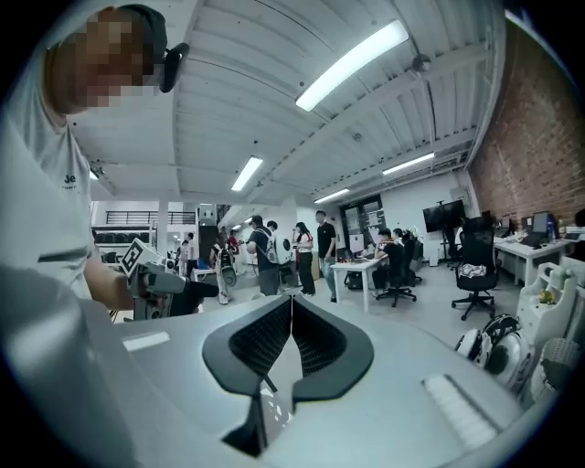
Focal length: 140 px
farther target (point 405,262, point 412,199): Point 412,199.
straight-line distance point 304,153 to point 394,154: 7.3 ft.
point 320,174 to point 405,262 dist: 9.2 ft.
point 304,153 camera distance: 7.4 ft.
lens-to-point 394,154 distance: 8.4 ft.
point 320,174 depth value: 11.4 ft.
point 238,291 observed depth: 12.2 ft.
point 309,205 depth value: 15.4 ft.
